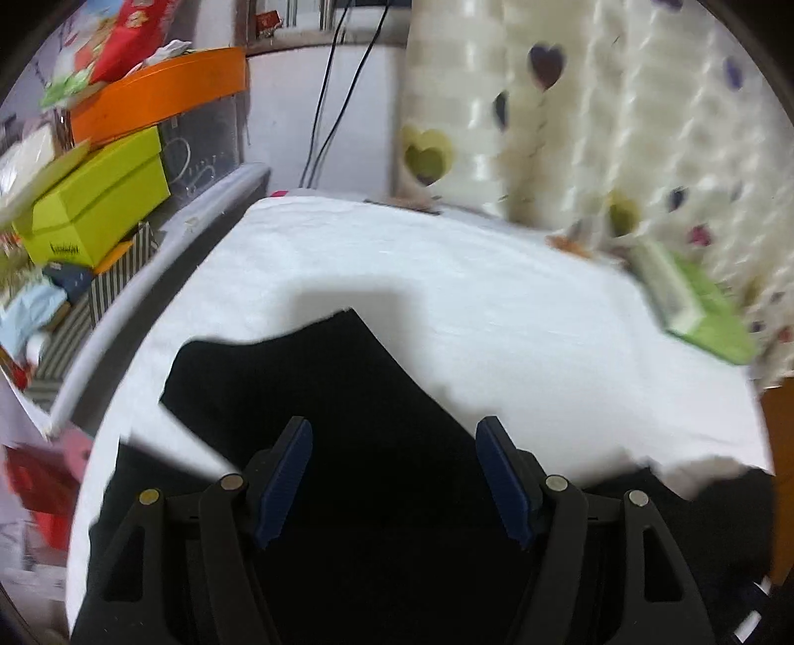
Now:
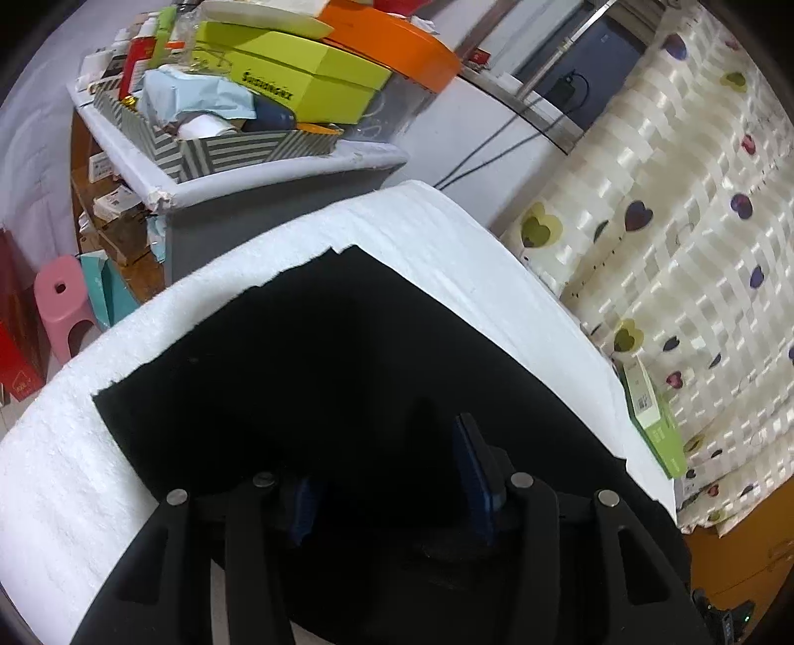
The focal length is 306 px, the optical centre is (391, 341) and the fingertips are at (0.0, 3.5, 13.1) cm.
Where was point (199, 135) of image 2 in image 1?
[35, 361]
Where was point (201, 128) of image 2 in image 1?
[33, 354]
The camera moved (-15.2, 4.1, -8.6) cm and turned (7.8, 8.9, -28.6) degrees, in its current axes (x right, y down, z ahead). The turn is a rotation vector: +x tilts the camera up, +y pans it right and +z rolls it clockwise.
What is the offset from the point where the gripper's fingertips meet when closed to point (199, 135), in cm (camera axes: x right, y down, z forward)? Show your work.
Match in image 1: (35, 361)
Lens distortion: too large to triangulate
Estimated depth: about 15.7 cm
Right of the camera: about -14.6 cm
Down from the camera: about -15.6 cm
Offset = (right, down, depth) - fingertips = (-14.6, -15.6, 15.7) - (0.0, 3.5, 13.1) = (-14.6, -19.1, 2.6) cm
Between the fingers? no
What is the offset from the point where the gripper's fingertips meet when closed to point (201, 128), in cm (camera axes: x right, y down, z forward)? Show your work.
Match in image 1: (33, 354)
Lens distortion: too large to triangulate
Estimated depth: about 16.0 cm
Right of the camera: about -14.9 cm
Down from the camera: about -16.6 cm
Offset = (right, down, depth) - fingertips = (-14.9, -16.6, 16.0) - (0.0, 3.5, 13.1) = (-14.9, -20.1, 2.9) cm
Between the fingers? no
